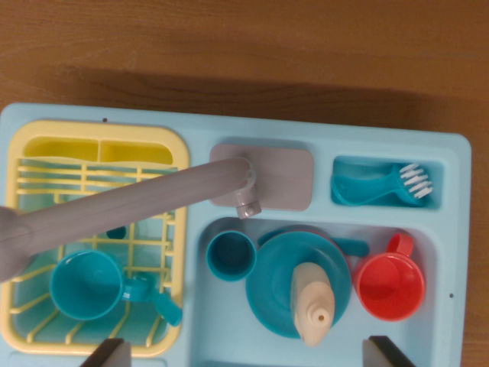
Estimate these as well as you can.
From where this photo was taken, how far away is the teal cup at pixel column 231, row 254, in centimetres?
The camera is 58.7 cm from the teal cup at pixel column 231, row 254.

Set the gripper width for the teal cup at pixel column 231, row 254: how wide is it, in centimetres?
5.7 cm, roughly.

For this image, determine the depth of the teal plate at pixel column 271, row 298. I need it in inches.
Roughly 23.3 in.

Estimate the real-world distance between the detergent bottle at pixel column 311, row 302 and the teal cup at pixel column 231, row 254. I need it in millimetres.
Around 139 mm.

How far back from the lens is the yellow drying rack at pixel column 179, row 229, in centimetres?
About 52.5 cm.

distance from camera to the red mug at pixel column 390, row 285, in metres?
About 0.600 m.

